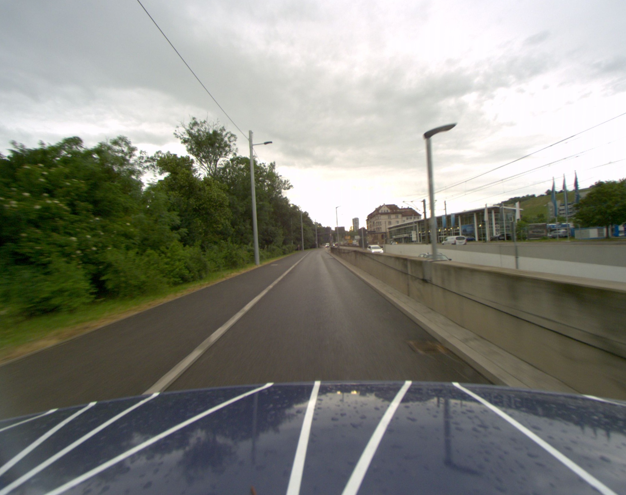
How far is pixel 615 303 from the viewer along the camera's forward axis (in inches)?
408

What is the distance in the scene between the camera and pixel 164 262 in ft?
37.7

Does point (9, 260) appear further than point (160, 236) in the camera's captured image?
No

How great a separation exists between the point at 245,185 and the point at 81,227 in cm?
3103

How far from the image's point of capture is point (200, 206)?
2298cm

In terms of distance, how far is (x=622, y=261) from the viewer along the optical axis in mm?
10035

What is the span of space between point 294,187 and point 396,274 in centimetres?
4897

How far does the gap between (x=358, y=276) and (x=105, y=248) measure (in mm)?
10287

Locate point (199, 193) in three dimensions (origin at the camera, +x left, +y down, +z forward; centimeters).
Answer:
(958, -458, 2305)

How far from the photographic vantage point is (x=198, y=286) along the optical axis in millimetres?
11714

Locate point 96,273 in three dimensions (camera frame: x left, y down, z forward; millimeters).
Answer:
(7833, 938, 9944)

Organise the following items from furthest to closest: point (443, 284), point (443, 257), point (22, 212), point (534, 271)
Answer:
point (443, 257) > point (534, 271) > point (22, 212) > point (443, 284)

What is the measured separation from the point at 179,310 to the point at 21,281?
388cm

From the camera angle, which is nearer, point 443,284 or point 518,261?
point 443,284

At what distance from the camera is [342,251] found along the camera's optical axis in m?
25.0

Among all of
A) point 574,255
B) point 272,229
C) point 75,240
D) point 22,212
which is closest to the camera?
point 22,212

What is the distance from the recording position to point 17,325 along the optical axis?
20.5 feet

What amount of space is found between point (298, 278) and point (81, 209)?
8.81m

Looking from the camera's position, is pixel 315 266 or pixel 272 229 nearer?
pixel 315 266

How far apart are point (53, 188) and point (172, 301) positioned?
258 inches

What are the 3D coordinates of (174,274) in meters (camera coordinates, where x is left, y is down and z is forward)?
(5.78, 1.12, 11.36)

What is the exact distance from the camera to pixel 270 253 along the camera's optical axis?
112 feet

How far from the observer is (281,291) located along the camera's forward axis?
32.2ft
